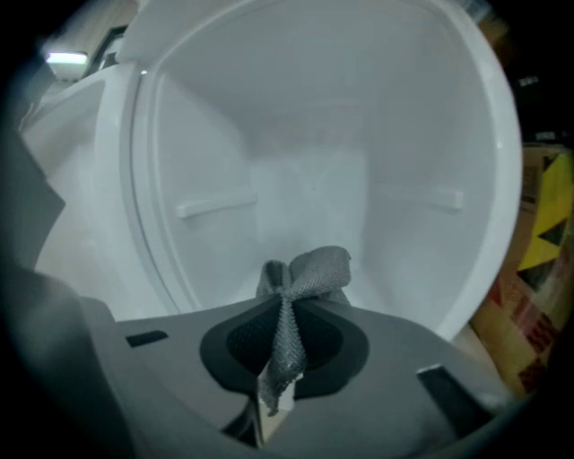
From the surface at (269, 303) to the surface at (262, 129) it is 9 in.
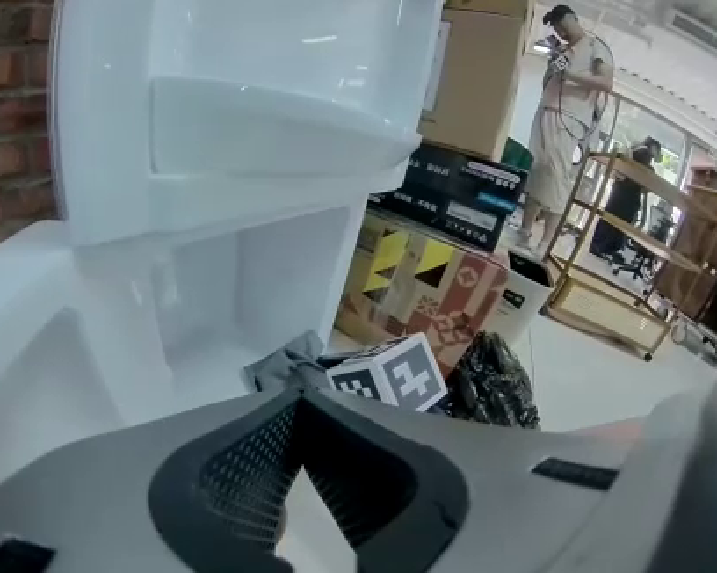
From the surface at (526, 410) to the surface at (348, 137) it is 23 in.
